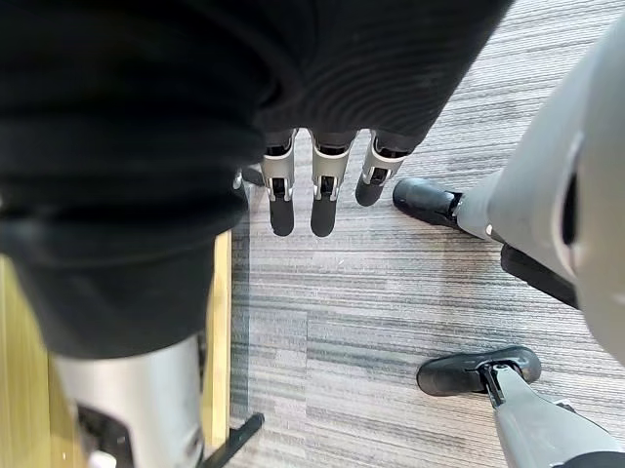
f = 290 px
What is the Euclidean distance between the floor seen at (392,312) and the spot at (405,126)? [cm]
50.4 cm
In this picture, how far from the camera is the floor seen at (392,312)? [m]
0.546 m
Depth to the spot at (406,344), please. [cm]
53.7 cm
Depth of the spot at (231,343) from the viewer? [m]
0.677 m
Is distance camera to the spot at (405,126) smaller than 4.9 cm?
No
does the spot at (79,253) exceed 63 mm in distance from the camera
No
